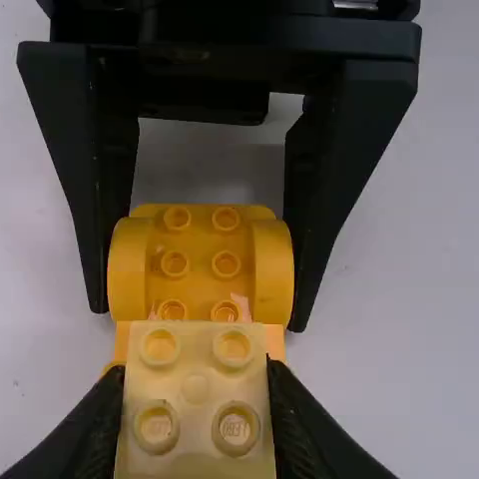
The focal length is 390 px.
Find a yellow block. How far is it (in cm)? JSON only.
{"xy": [185, 261], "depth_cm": 12.3}
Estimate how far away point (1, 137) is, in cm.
17.8
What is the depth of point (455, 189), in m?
0.16
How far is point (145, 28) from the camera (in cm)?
9.2
